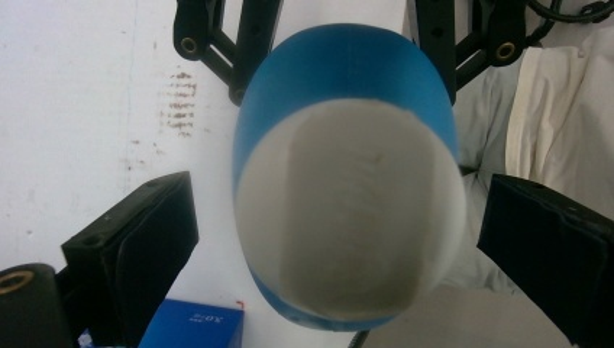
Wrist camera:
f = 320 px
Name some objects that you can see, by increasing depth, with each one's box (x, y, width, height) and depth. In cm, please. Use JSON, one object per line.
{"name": "blue box", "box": [139, 299, 104, 49], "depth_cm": 33.5}
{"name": "beige cloth", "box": [445, 28, 169, 265], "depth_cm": 41.9}

